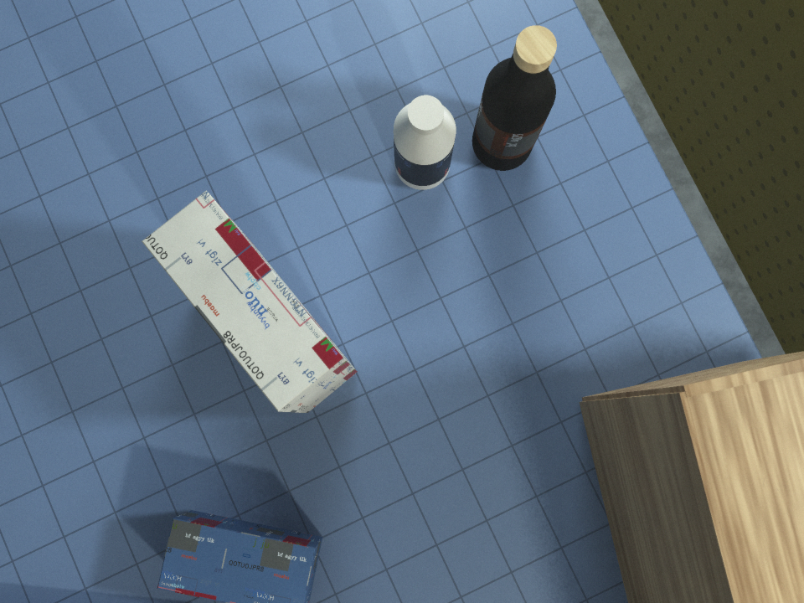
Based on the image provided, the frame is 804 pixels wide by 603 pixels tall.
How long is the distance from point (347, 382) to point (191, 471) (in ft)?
0.556

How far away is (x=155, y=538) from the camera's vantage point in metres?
0.838

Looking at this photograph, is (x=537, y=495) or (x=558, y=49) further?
(x=558, y=49)

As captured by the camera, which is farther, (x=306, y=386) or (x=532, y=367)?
(x=532, y=367)

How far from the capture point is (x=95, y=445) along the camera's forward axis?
2.787 feet

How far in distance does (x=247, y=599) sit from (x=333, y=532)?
0.354 ft

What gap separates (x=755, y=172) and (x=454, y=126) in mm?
776

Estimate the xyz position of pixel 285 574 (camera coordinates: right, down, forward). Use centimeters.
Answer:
(-10.0, 23.3, 76.6)

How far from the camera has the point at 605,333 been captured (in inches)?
33.92

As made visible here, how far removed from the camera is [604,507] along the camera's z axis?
0.841m

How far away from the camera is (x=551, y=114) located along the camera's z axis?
89.0 centimetres

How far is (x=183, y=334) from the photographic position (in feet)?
2.830

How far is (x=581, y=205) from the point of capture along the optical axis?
0.878 meters

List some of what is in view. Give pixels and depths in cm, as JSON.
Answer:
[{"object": "bottle", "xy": [516, 101], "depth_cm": 72.1}]

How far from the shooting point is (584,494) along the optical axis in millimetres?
842

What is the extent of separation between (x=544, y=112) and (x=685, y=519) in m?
0.344

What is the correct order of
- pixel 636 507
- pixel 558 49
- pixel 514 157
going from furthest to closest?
pixel 558 49 > pixel 514 157 > pixel 636 507

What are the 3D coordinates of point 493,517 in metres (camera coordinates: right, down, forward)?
(0.086, 0.203, 0.840)
